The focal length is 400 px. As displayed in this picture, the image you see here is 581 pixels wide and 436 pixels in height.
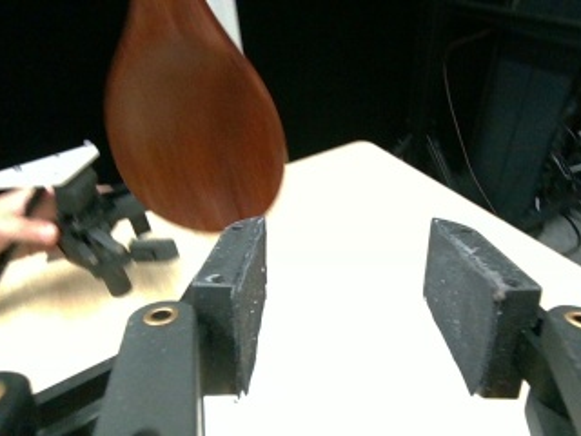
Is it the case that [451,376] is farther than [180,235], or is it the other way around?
[180,235]

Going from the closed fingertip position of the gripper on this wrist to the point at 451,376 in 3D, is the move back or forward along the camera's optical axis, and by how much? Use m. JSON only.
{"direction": "forward", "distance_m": 0.229}

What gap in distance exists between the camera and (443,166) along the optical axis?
4.582 feet

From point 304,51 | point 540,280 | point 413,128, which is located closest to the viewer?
point 540,280

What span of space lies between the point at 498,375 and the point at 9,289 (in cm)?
55.1

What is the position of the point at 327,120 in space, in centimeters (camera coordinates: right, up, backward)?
(12.1, 31.2, -126.4)

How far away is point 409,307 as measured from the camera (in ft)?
1.326

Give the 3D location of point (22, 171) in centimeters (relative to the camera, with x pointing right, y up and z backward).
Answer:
(-23.5, 4.1, -35.6)

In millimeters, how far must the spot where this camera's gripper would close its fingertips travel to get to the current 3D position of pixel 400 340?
298

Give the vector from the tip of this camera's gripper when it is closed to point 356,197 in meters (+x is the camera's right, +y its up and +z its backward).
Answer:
(0.082, 0.037, -0.454)

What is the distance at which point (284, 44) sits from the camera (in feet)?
3.470

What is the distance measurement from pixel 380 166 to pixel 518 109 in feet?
2.865

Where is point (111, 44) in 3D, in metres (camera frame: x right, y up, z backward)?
(-0.390, 0.380, -0.876)

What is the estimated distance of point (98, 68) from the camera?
88.9 centimetres

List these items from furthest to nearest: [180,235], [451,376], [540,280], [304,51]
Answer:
[304,51]
[180,235]
[540,280]
[451,376]

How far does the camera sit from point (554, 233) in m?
1.472

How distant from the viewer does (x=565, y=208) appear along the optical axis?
4.758 ft

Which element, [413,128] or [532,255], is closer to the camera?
[532,255]

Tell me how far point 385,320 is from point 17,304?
1.342ft

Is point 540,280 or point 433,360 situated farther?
point 540,280

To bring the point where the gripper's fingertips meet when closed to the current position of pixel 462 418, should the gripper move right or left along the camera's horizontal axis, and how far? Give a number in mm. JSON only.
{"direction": "right", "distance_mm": 126}

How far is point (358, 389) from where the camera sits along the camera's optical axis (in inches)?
13.02

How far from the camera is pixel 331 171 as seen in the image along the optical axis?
627mm

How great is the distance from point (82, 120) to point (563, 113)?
1328 mm

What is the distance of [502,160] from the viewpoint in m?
1.347

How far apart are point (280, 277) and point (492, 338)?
15.34 inches

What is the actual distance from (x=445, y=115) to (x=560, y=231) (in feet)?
2.124
